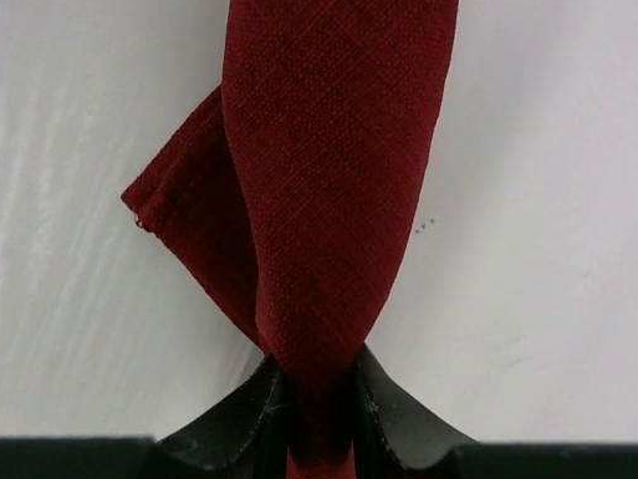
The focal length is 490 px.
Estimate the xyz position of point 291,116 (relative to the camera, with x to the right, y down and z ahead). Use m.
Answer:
(-0.006, -0.026, 0.104)

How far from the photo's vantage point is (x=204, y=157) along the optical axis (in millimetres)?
131

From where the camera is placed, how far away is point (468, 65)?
166 millimetres

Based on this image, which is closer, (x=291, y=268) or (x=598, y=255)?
(x=291, y=268)

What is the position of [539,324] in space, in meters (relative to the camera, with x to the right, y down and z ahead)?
(0.112, 0.043, 0.243)

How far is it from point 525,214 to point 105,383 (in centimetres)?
17.4

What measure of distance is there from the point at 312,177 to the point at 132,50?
5.6cm

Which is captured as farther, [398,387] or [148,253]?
[148,253]

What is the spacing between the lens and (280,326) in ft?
0.376

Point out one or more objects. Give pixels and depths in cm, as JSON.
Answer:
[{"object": "dark red napkin", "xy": [337, 143], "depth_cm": 10.5}]

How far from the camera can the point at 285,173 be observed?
0.107 metres

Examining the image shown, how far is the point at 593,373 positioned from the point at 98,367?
0.280 meters

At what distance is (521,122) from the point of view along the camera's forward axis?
0.612 ft

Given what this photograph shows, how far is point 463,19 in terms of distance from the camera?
0.519 feet

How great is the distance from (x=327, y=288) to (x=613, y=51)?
16.7 centimetres

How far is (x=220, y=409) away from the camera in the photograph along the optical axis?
0.078m

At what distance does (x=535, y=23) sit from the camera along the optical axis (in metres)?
0.172
